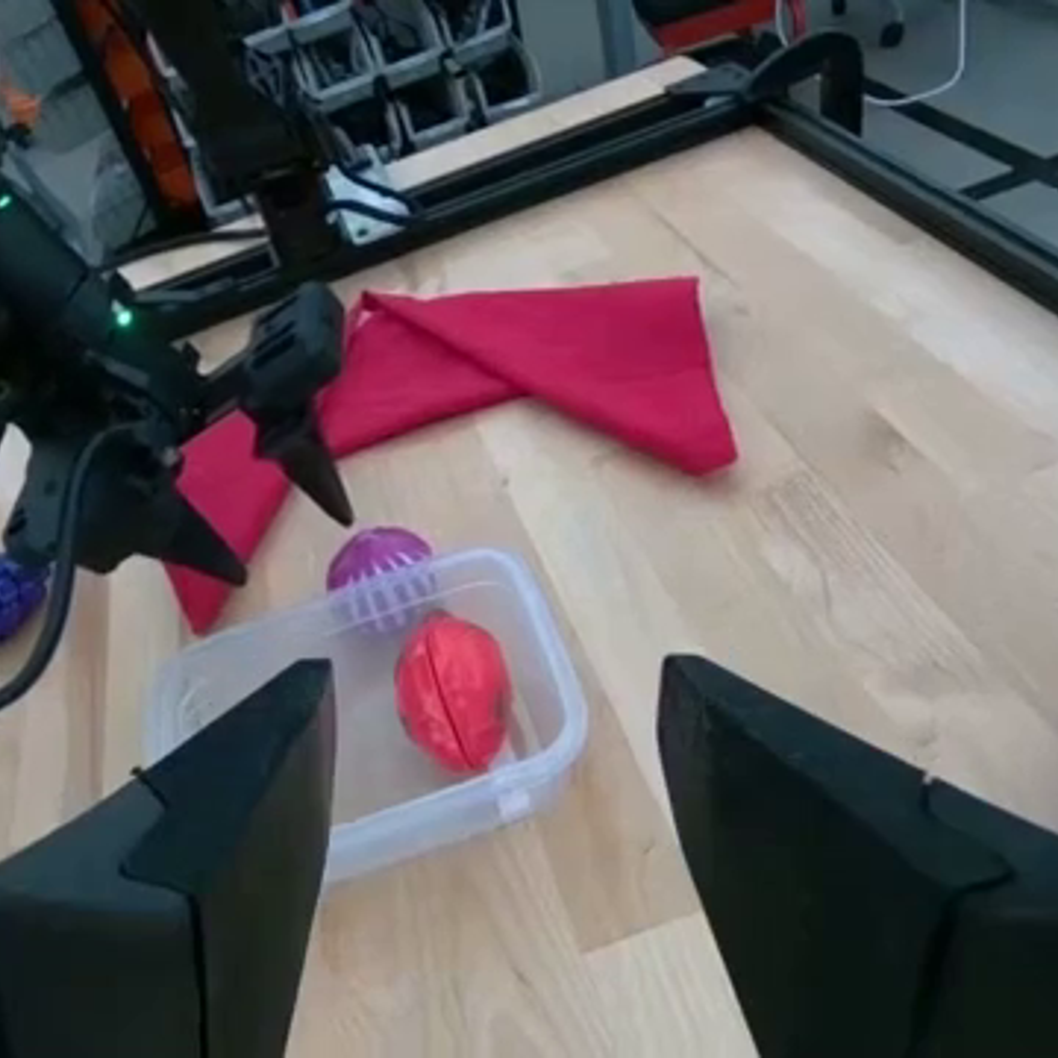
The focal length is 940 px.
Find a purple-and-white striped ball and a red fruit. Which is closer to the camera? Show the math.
Purple-and-white striped ball: at (383, 589), depth ~ 42.7 cm
Red fruit: at (448, 674), depth ~ 38.3 cm
Comparison: 38.3 < 42.7
Closer to the camera: red fruit
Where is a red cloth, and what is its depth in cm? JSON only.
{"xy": [598, 351], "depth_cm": 56.6}
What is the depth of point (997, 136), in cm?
232.3
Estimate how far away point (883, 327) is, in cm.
52.8
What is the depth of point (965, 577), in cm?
39.7
